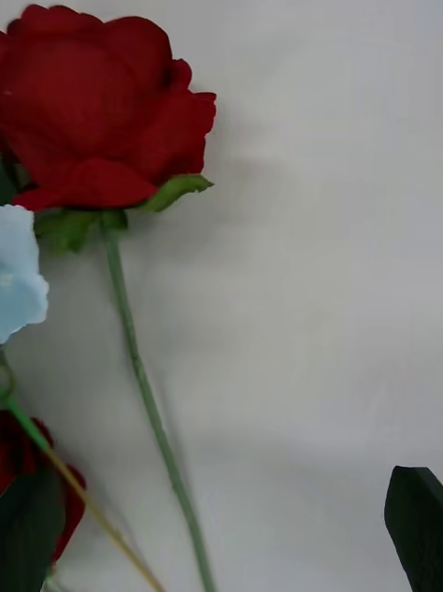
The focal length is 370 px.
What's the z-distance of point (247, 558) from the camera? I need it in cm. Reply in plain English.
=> Roughly 21.5 centimetres.
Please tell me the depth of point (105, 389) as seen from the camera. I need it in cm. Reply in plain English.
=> That's 20.0 centimetres.
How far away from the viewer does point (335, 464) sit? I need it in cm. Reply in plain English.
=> Its depth is about 19.9 centimetres.
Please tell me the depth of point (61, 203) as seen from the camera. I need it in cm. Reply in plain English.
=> Roughly 12.8 centimetres from the viewpoint.
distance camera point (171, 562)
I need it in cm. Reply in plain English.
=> Around 22.0 centimetres.
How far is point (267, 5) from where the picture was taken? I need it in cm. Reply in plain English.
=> Estimated at 15.9 centimetres.
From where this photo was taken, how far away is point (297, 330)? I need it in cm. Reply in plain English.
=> It's about 18.6 centimetres away.
